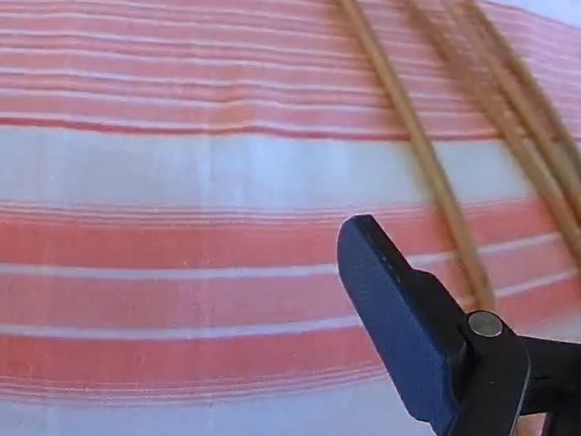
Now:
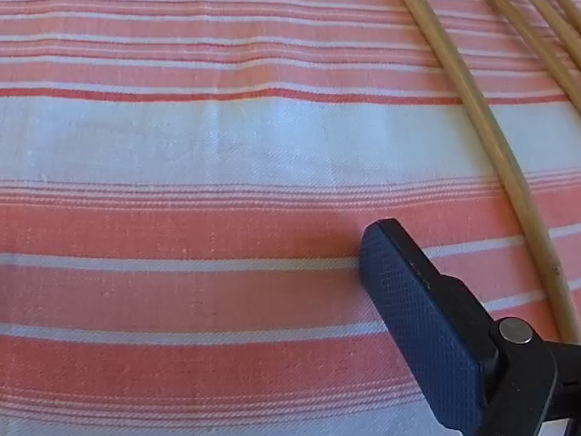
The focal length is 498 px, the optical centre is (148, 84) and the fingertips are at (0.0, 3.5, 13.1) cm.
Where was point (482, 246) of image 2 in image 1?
[423, 259]
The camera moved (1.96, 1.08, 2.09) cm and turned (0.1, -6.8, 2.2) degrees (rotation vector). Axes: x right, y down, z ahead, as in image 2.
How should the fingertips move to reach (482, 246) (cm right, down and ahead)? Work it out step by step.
Same point in image 1: (423, 259)
Lens distortion: too large to triangulate
Depth by eye ≈ 10.5 cm
Right of the camera ≈ 8.8 cm
Down from the camera ≈ 4.3 cm
Offset = (right, down, depth) − fingertips = (8.8, 4.3, 10.5) − (0.0, 3.5, 13.1) = (8.8, 0.8, -2.6) cm
Would closing now pinch that exact spot? no
